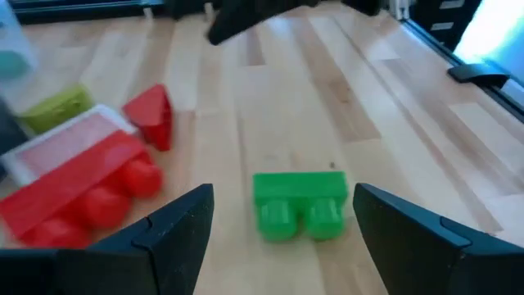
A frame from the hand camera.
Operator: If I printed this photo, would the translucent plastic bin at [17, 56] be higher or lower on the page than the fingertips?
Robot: The translucent plastic bin at [17, 56] is higher in the photo.
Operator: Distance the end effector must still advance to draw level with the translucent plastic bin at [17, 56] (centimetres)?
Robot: Still 25.0 cm.
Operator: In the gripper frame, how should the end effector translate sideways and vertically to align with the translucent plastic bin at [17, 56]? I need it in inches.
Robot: You'd move 12.5 in left and 2.1 in up.
